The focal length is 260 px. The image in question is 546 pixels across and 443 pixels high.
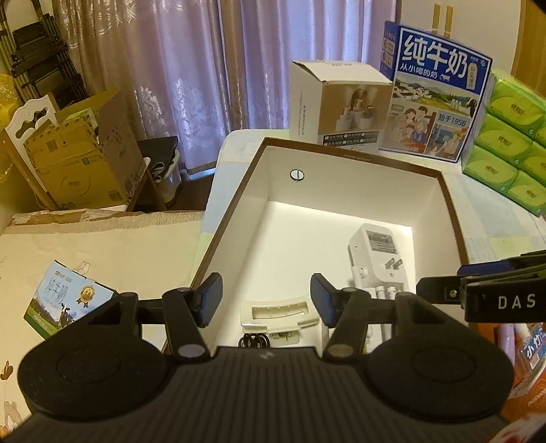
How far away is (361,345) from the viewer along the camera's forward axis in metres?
0.061

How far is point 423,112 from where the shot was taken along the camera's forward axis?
0.417 meters

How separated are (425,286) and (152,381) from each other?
171 mm

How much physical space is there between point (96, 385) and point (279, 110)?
57.84 inches

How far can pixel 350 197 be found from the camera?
1.162 ft

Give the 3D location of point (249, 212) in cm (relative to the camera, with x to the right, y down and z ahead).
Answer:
(-2.1, -0.5, 31.5)

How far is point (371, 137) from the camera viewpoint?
40.2 cm

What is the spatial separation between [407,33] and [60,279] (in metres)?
0.924

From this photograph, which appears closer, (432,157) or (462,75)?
(462,75)

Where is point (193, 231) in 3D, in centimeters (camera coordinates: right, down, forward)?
(-21.6, 4.6, 72.5)

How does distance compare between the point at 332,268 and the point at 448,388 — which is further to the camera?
the point at 332,268

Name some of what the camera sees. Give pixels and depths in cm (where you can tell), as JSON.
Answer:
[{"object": "box", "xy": [454, 218], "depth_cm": 23.1}, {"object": "clip", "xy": [275, 314], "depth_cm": 26.2}, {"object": "cable", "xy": [253, 340]}]

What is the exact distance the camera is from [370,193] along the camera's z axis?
0.338 metres

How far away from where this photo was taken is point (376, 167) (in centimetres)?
30.6

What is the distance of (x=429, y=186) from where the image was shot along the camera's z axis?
0.296m

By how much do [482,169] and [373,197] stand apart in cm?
34.6

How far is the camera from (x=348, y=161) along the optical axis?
31.3 centimetres

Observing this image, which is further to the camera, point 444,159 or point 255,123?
point 255,123
